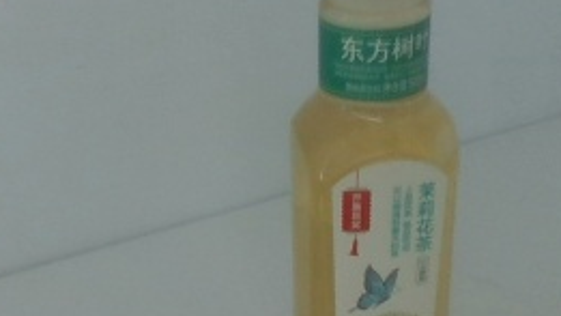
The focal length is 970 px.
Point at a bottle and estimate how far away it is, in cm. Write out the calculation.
Pixel: (372, 132)
Opposite edges: (293, 178), (456, 178)
Size in pixels = 456 - 293 = 163 px
Actual size: about 5.9 cm
Distance = focal length * actual size / size in pixels = 970 * 5.9 / 163 = 35.1 cm
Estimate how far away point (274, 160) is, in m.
0.575
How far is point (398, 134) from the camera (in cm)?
34.1
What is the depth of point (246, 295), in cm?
49.7
